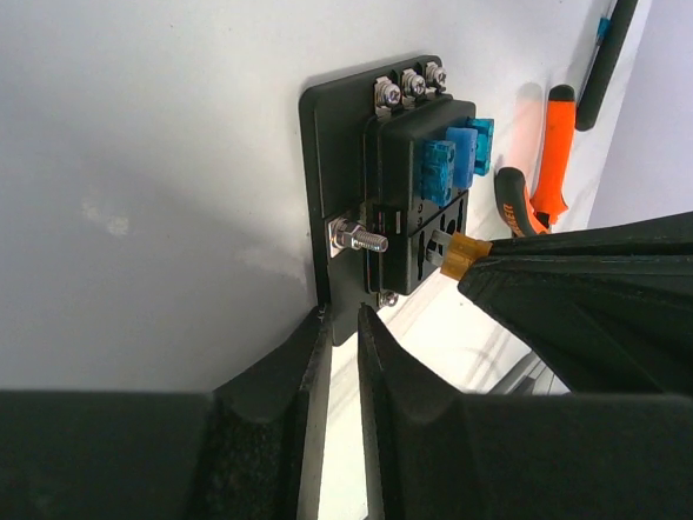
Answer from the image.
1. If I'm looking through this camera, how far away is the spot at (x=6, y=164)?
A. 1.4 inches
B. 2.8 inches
B
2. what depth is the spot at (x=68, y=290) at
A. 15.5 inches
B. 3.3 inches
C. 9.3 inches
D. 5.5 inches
B
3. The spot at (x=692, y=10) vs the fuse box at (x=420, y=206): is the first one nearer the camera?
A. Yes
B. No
B
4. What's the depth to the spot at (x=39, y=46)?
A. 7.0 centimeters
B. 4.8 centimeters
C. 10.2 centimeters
A
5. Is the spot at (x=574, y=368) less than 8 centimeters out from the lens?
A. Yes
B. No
B
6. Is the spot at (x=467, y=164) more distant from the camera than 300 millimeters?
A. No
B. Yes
A
